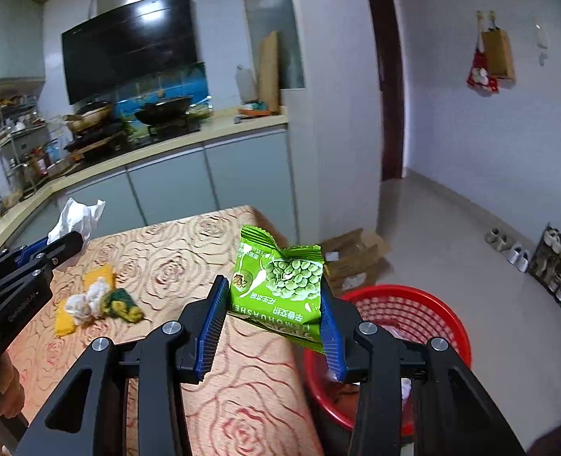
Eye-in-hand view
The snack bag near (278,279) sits 111 mm from the camera.
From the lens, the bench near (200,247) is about 435 mm away.
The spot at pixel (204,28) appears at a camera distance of 1085 mm.
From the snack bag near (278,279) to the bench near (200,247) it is 356 mm.
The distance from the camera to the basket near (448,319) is 249 mm.
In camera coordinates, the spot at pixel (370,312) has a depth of 328 mm.
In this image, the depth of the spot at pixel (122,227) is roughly 1011 mm.
